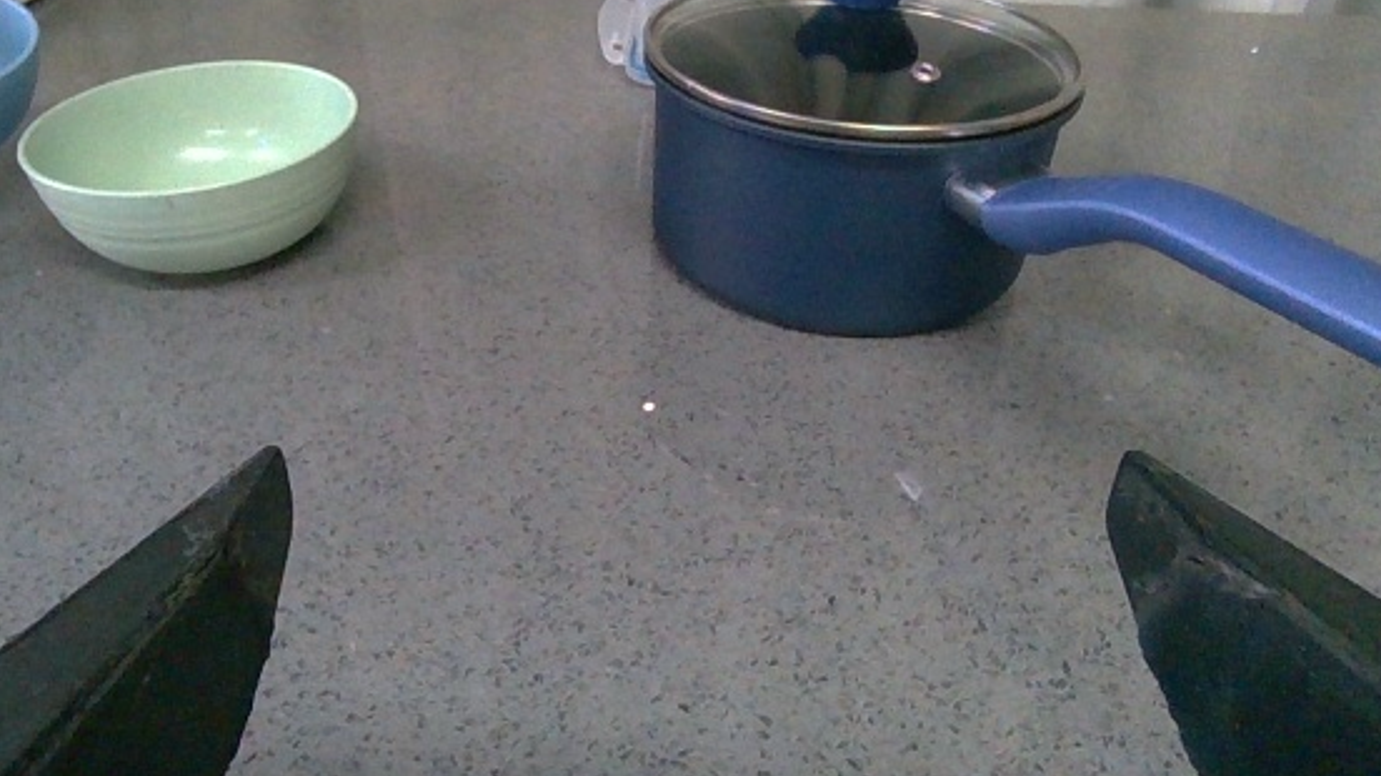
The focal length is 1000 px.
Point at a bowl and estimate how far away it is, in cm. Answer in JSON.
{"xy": [183, 166], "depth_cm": 46.0}
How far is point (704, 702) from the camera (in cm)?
24.7
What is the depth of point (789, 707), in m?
0.245
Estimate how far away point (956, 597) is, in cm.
27.4
